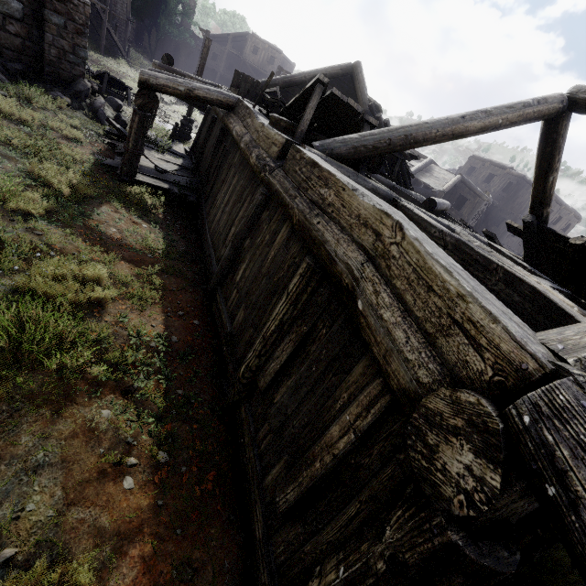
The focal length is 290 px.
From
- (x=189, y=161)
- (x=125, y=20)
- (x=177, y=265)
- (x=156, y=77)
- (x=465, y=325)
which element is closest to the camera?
(x=465, y=325)

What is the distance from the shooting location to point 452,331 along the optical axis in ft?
5.97

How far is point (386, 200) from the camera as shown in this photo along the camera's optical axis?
18.3 ft

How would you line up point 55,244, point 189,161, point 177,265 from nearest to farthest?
1. point 55,244
2. point 177,265
3. point 189,161

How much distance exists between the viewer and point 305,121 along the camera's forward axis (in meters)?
5.49

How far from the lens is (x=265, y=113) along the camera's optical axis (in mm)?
8461

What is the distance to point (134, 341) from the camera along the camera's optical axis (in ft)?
13.6

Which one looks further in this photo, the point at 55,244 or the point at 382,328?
the point at 55,244

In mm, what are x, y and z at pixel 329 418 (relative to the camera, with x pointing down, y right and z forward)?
(1113, 320, 2590)

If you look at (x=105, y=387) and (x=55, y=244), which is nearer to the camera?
(x=105, y=387)

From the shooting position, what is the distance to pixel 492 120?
540 cm

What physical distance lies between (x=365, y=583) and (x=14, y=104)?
11.6 meters

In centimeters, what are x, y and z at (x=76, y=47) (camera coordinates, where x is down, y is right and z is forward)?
(-922, -812, 1099)

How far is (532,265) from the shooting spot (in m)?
8.80

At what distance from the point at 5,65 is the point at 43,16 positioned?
215 cm

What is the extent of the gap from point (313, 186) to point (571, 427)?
321 centimetres

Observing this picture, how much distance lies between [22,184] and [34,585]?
6.53 m

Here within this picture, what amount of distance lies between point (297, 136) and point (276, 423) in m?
4.94

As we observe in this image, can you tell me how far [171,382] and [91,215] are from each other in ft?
14.3

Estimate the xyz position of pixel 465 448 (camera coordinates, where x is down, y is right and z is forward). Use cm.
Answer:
(80, 89, 151)

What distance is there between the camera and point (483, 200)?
66.9ft

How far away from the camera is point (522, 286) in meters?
3.54

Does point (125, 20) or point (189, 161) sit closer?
point (189, 161)
